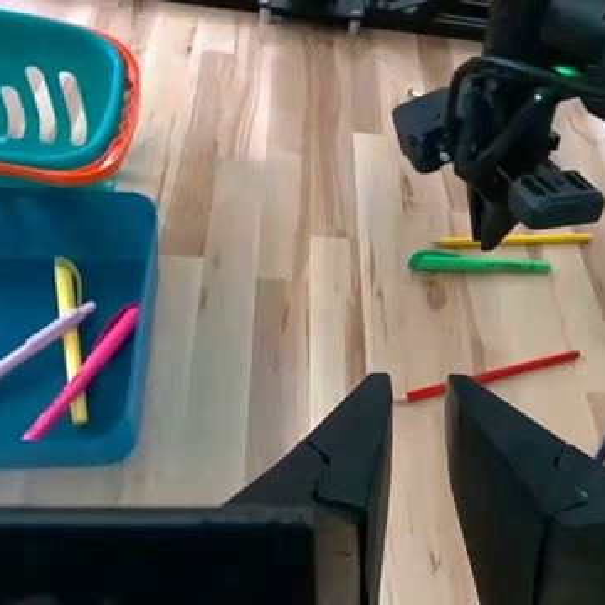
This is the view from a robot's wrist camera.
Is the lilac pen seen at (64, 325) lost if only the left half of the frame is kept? no
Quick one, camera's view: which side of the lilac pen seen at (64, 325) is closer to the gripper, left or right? right
